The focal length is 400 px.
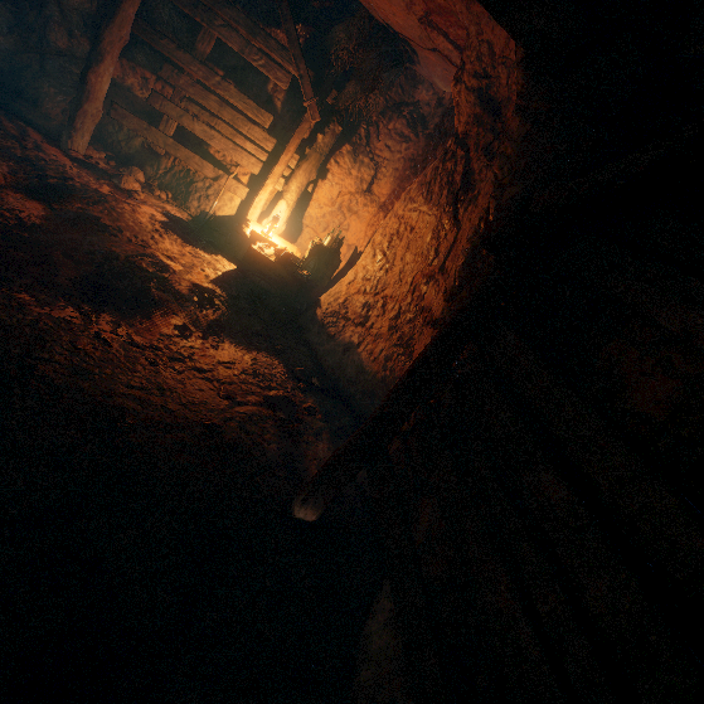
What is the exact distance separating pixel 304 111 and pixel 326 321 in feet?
13.5

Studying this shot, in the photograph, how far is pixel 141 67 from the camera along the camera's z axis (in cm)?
700

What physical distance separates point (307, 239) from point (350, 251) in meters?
1.08

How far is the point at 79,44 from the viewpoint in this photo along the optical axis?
6698mm

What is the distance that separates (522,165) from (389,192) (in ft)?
15.9

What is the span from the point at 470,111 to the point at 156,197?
226 inches

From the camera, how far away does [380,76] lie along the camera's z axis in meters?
6.50

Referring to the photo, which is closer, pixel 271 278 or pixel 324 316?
pixel 324 316

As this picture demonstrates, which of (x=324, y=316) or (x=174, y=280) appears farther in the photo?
(x=324, y=316)

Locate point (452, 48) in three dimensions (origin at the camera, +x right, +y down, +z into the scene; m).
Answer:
(1.39, -4.22, 5.35)

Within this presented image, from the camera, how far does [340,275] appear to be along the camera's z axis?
8.44m

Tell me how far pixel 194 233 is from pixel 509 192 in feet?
17.3

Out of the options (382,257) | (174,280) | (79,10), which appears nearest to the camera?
(174,280)

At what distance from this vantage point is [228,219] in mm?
7845

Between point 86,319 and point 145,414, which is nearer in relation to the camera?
point 145,414

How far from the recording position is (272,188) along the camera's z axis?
750cm

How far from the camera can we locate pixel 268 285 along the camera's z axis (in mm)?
6846

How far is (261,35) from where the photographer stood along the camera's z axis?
21.1 ft

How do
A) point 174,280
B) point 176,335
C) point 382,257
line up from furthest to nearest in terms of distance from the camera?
point 382,257 > point 174,280 > point 176,335

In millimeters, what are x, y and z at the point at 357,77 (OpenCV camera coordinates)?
(86, -4465, 6335)

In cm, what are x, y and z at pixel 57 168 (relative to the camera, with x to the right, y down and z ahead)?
(-445, -281, 614)

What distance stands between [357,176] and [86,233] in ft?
16.2

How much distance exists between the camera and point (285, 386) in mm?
5134
